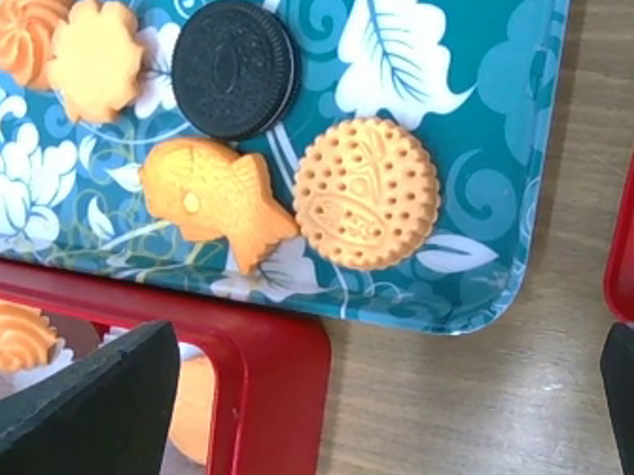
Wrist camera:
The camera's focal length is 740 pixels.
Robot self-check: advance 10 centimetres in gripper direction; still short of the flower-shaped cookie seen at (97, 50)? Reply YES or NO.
YES
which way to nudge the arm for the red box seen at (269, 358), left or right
left
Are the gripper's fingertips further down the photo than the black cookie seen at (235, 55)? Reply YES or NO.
YES
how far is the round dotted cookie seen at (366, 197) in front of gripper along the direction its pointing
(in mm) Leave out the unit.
99
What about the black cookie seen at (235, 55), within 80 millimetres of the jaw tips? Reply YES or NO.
NO
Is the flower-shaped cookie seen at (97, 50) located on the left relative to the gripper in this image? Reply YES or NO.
YES
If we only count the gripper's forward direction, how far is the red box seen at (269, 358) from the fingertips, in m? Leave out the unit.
0.054
